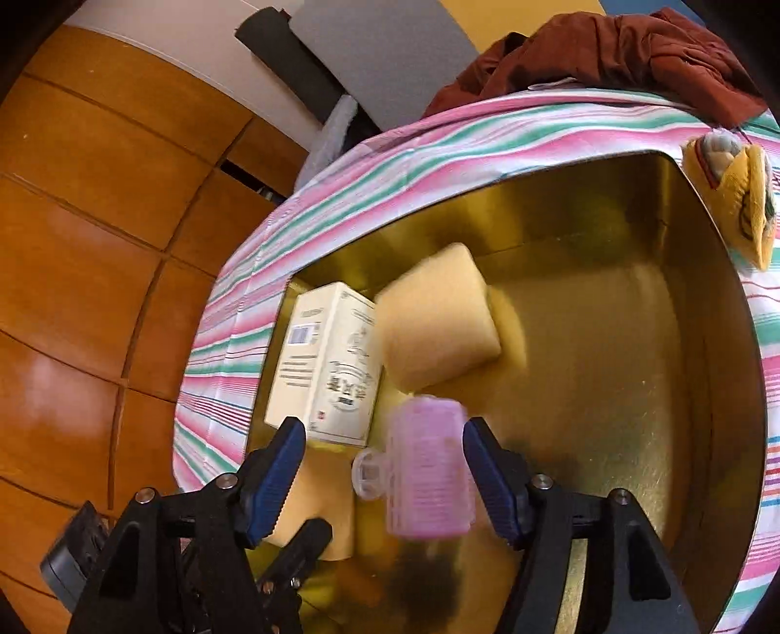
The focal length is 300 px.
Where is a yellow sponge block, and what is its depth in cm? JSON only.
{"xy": [434, 322], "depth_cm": 14.9}
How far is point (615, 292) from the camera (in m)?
0.119
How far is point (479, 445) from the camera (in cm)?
9.6
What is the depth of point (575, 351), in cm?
12.7
